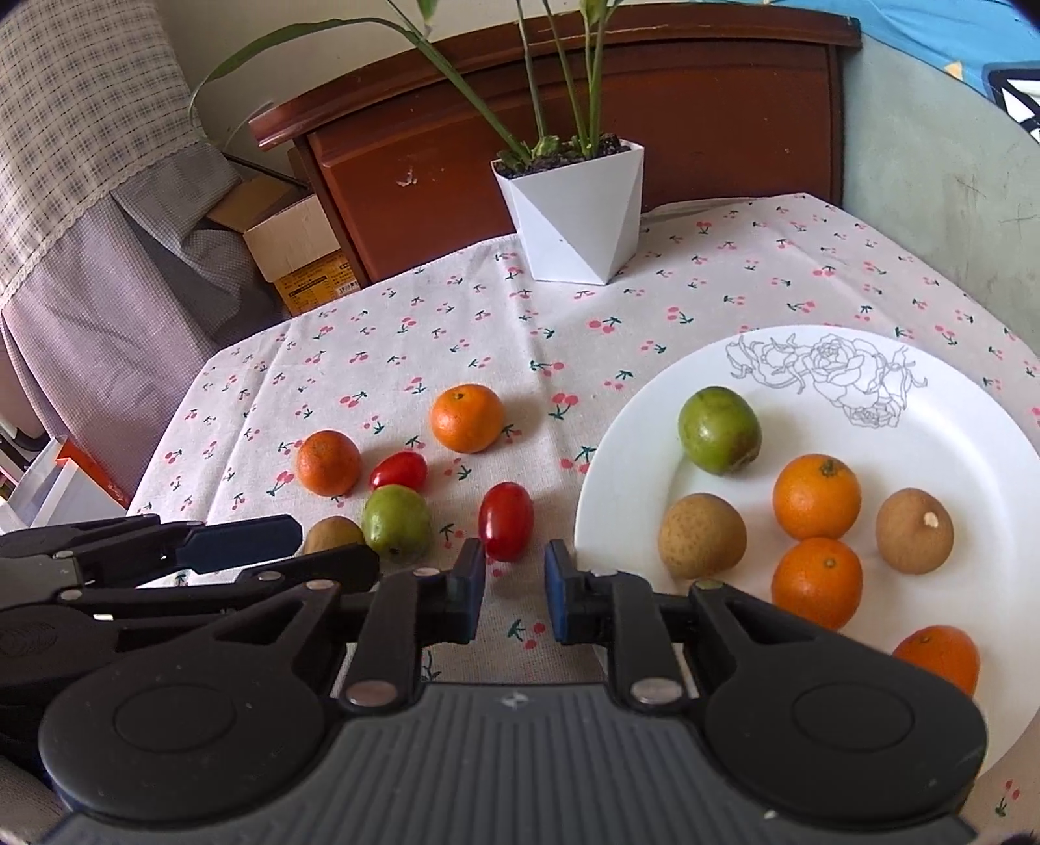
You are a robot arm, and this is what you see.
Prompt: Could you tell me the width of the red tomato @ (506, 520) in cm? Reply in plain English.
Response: Close to 2.0 centimeters.

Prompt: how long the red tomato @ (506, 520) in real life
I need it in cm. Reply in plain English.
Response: My estimate is 3.0 centimeters.

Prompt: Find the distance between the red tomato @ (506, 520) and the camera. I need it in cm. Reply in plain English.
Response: 17.2 centimeters, roughly.

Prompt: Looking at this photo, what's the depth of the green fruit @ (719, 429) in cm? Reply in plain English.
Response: It's about 15.7 centimeters away.

